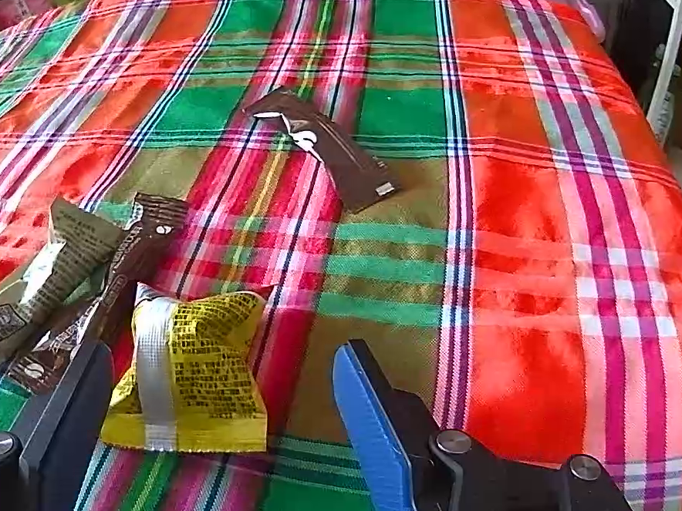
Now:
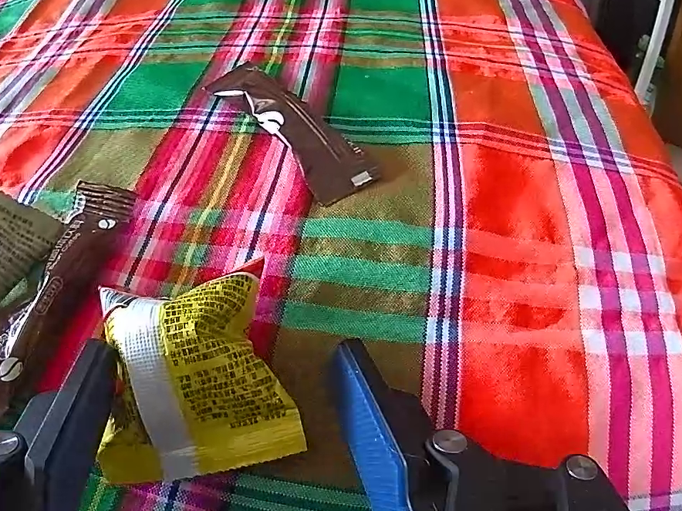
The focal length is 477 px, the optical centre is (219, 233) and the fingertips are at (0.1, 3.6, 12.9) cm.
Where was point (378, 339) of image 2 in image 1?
[399, 324]
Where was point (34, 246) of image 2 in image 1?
[97, 249]
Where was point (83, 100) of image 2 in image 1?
[132, 121]
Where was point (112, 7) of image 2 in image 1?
[152, 34]
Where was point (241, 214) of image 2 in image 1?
[281, 221]
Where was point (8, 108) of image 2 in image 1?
[60, 127]
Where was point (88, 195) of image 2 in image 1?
[145, 205]
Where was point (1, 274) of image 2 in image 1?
[69, 274]
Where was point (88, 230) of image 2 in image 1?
[147, 235]
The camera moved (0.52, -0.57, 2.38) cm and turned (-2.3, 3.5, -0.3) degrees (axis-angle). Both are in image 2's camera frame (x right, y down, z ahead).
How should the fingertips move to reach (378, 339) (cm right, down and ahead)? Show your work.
Same point in image 1: (399, 324)
Lens distortion: small
With the camera's turn undone = (399, 324) rotated by (2.3, -3.5, 0.3) degrees = (365, 303)
Shift in y = 303 - 339 = -36 px
Pixels from centre = 303 - 233 = 70 px
Depth = (focal length * move down - pixels from centre * move ahead) / shift = (477 * (-0.57) - 70 * 2.38) / (-36) = (-271.89 - 166.6) / (-36) = -438.49 / (-36) = 12.2 cm
Right of the camera: about 4.3 cm
Down from the camera: about 2.9 cm
Offset = (right, down, depth) - fingertips = (4.3, 2.9, 12.2) - (0.1, 3.6, 12.9) = (4.2, -0.7, -0.7) cm
Between the fingers? maybe
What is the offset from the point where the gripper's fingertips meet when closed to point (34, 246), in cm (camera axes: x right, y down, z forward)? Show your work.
Same point in image 1: (97, 249)
Lens distortion: too large to triangulate
Depth by eye: about 15.8 cm
Right of the camera: about -6.5 cm
Down from the camera: about 0.5 cm
Offset = (right, down, depth) - fingertips = (-6.5, 0.5, 15.8) - (0.1, 3.6, 12.9) = (-6.6, -3.1, 2.9) cm
Between the fingers? no
